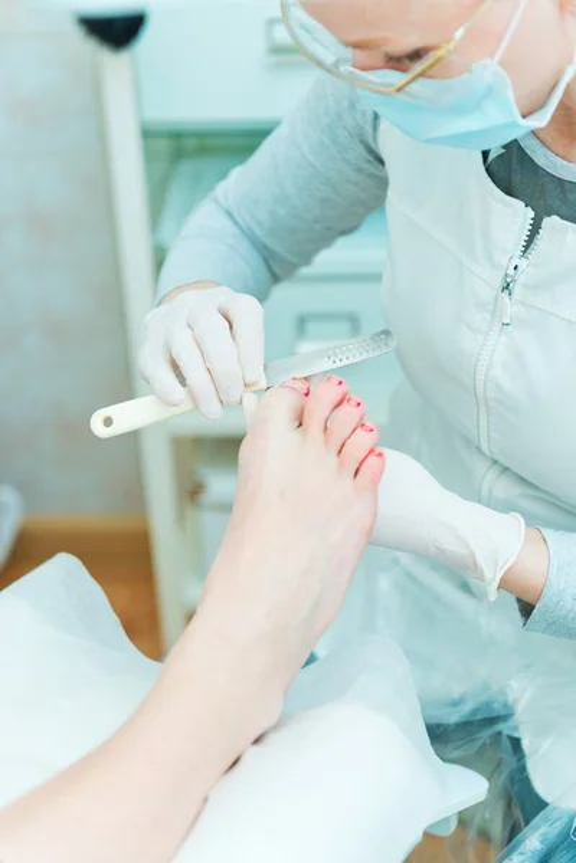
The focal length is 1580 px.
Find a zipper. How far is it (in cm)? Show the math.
Pixel: (501, 320)
Opposite edges: (481, 449), (530, 210)
Size in the image = √((530 - 481)² + (449 - 210)²) = 244 px
Real size ≈ 17.1 cm
Depth = focal length · real size / size in the image = 1580 · 17.1 / 244 = 110.7 cm
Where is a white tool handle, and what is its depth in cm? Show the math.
Pixel: (141, 413)
Opposite edges: (91, 425), (265, 386)
Size in the image = √((265 - 91)² + (425 - 386)²) = 178 px
Real size ≈ 12.7 cm
Depth = focal length · real size / size in the image = 1580 · 12.7 / 178 = 112.7 cm
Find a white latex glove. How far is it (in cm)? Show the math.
Pixel: (444, 524)
Opposite edges: (379, 488), (513, 563)
Size in the image = √((513 - 379)² + (563 - 488)²) = 154 px
Real size ≈ 10.8 cm
Depth = focal length · real size / size in the image = 1580 · 10.8 / 154 = 110.8 cm
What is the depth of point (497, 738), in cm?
116.1
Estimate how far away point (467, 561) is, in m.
1.110
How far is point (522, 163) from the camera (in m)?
1.119
